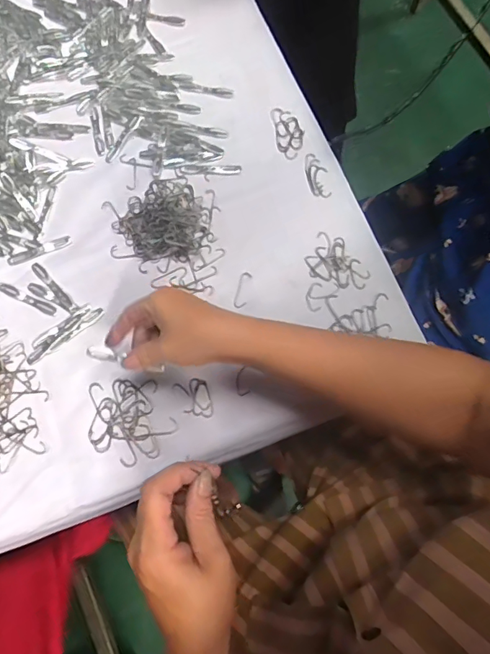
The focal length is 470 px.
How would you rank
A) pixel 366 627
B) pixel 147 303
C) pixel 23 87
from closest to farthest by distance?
pixel 366 627
pixel 147 303
pixel 23 87

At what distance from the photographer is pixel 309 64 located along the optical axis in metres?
1.135

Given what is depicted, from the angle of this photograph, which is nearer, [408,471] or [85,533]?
[408,471]

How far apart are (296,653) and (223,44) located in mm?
658

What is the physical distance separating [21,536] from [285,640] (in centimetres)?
25.5

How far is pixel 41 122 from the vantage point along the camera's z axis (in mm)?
546

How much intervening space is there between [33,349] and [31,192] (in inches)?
7.18

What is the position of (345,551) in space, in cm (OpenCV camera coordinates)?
(8.7, 19.3, 42.3)

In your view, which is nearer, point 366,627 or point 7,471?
point 366,627

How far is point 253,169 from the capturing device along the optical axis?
1.734 ft

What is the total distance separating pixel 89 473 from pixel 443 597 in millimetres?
316

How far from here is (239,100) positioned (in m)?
0.559

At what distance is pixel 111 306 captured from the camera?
49.7cm

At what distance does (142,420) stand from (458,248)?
17.06 inches

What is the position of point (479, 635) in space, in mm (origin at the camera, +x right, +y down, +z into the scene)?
(118, 154, 250)

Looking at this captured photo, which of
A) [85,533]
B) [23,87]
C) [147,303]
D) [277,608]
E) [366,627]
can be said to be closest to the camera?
[366,627]

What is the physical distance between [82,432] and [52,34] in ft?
1.652

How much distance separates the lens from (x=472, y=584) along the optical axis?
10.98 inches

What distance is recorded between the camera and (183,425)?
0.468 meters

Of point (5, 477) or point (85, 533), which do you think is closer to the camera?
point (5, 477)

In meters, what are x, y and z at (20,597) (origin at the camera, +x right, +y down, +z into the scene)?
(-0.259, 0.309, 0.564)

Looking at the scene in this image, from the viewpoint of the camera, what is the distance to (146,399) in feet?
1.554

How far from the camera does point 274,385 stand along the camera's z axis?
0.466 metres
